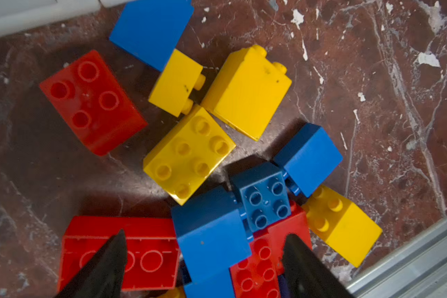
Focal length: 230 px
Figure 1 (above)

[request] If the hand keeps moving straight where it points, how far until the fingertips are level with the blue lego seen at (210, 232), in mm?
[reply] 30 millimetres
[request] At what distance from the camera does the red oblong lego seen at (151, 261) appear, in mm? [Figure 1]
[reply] 139 millimetres
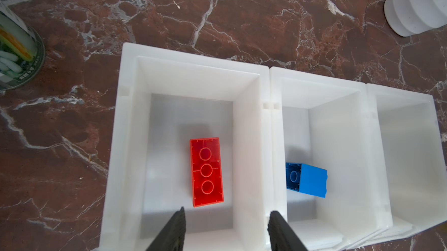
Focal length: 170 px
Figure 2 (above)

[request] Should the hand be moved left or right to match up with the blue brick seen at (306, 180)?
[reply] right
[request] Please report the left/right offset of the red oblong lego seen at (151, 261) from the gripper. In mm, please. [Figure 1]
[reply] left 30 millimetres
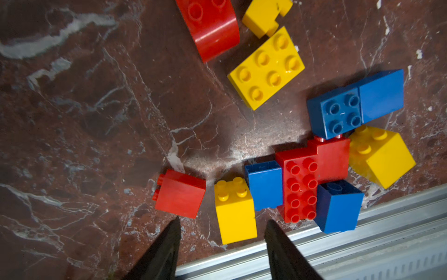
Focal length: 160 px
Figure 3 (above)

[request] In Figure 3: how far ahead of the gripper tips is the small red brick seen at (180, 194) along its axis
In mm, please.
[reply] 44 millimetres
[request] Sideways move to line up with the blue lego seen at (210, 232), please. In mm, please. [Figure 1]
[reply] right 5 millimetres
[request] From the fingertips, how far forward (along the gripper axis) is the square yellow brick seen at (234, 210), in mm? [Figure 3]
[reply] 30 millimetres
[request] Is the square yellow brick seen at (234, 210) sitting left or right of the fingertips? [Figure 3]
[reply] right
